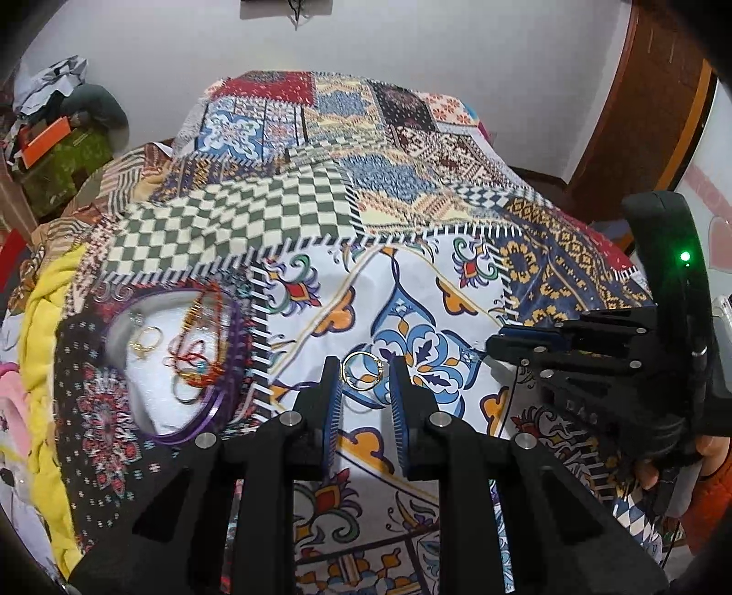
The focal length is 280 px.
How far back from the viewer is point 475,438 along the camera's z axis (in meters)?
0.069

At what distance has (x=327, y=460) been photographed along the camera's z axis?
0.071 m

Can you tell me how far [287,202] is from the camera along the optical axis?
0.227 metres

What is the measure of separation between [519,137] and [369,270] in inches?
75.89

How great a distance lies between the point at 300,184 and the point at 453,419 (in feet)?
0.770

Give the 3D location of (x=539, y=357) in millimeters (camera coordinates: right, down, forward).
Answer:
(97, 35, 134)

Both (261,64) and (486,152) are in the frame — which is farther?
(261,64)

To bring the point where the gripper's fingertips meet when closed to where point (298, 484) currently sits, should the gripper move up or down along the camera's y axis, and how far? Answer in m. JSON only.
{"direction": "down", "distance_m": 0.064}

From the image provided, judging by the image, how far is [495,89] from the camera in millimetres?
1181

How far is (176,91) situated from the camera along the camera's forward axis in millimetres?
870

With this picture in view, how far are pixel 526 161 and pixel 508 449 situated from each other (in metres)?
2.174

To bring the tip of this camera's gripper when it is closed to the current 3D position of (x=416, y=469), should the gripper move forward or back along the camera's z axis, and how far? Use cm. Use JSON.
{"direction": "back", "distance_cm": 6.5}

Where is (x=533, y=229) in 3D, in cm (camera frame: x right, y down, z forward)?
(18.2, -7.1, 26.3)

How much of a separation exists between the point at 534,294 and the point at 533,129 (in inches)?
74.44

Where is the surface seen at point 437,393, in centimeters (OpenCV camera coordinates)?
(4.5, 6.3, 16.8)

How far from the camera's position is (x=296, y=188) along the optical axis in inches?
9.43

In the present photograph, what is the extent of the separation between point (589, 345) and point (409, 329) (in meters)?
0.129

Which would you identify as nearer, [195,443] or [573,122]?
[195,443]

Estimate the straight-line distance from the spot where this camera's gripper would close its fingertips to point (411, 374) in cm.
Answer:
6.0

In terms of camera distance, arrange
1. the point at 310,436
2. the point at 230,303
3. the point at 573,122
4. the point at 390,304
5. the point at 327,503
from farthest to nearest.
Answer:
the point at 573,122, the point at 390,304, the point at 230,303, the point at 327,503, the point at 310,436

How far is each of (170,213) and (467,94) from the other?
5.343 feet

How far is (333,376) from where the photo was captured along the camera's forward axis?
105mm

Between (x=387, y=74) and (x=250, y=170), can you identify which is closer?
(x=250, y=170)

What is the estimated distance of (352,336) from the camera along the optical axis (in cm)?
18.4

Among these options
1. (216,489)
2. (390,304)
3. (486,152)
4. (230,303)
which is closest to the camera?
(216,489)

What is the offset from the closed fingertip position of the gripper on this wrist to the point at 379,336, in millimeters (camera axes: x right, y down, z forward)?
(8, -7, 56)

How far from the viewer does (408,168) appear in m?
0.347
